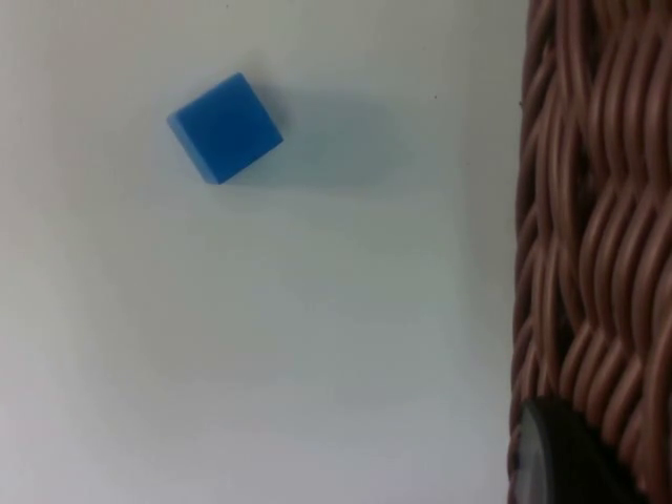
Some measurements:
[request] Can the hand, opened 0.08 meters, get around the cube at (x=225, y=127)?
[reply] yes
[request] Can you tell how far the cube at (x=225, y=127) is from the camera, in metres? No need to be exact.
[reply] 0.24
